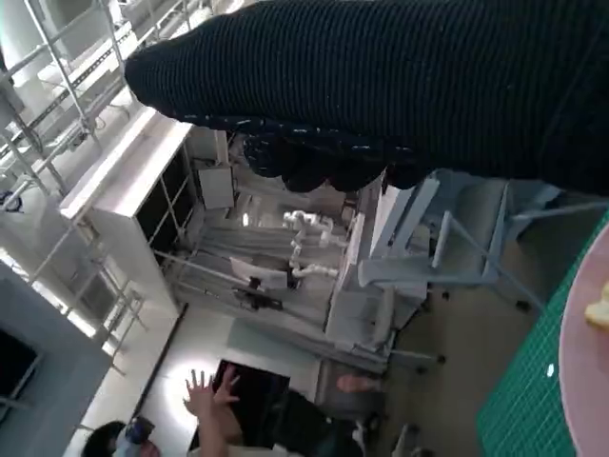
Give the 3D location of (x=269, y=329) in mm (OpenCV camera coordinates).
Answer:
(-395, 1205, 4485)

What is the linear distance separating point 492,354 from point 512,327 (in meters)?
0.213

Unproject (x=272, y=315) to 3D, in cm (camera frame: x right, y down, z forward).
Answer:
(-36.0, 103.4, 447.3)

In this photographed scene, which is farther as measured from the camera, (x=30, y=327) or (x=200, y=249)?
(x=200, y=249)

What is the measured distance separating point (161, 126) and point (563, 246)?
321.9cm

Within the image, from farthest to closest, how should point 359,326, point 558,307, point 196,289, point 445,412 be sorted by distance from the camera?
point 196,289 → point 359,326 → point 445,412 → point 558,307

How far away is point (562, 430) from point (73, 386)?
11.628 ft

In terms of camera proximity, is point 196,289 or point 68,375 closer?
point 68,375

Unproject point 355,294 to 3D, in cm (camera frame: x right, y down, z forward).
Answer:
(45.6, 59.4, 336.5)

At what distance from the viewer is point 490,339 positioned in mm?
2026

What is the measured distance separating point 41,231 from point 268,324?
8.198 feet

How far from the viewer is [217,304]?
14.833 feet

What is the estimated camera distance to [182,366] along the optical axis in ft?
13.981

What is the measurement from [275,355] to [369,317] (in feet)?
5.200

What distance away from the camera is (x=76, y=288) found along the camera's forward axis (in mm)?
3250

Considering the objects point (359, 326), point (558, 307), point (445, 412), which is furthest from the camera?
point (359, 326)

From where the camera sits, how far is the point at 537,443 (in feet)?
1.296

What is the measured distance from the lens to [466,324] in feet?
7.794

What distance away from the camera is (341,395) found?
4.078 meters

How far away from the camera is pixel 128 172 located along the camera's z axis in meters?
3.180

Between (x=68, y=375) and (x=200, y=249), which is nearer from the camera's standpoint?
(x=68, y=375)

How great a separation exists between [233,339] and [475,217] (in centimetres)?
359.4

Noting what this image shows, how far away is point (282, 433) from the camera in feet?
8.204
